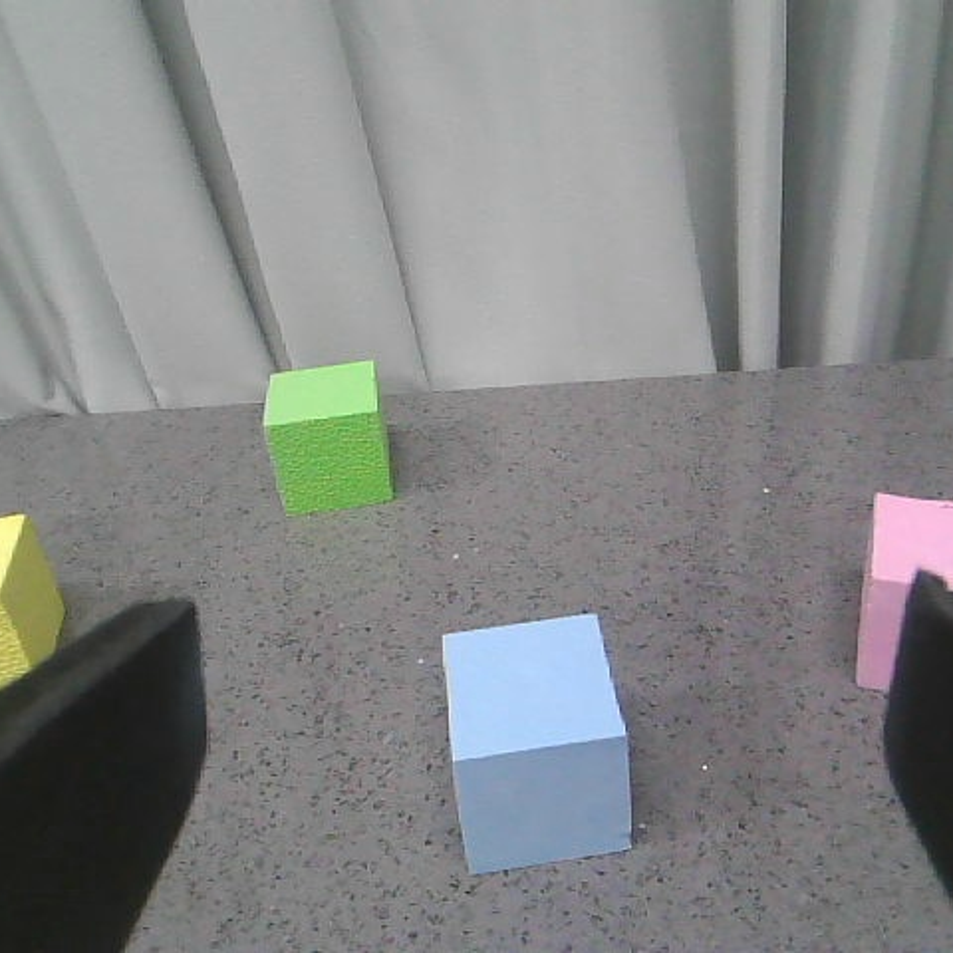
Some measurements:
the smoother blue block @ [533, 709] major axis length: 8.4 cm
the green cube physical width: 6.2 cm
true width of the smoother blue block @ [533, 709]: 5.7 cm
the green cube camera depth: 51.9 cm
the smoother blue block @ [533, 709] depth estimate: 33.4 cm
